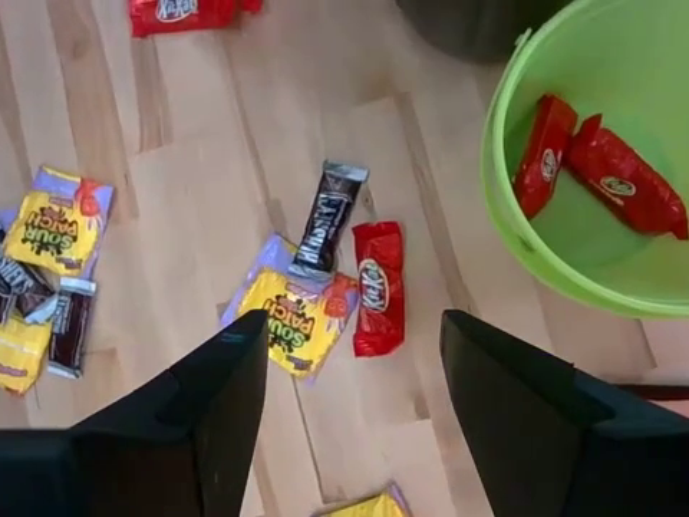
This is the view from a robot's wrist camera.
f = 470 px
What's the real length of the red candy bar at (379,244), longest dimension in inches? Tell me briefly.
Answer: Best guess, 3.4 inches.
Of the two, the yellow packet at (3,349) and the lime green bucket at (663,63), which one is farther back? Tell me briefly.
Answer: The more distant is the yellow packet.
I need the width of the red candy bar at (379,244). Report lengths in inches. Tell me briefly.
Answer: Something like 1.1 inches.
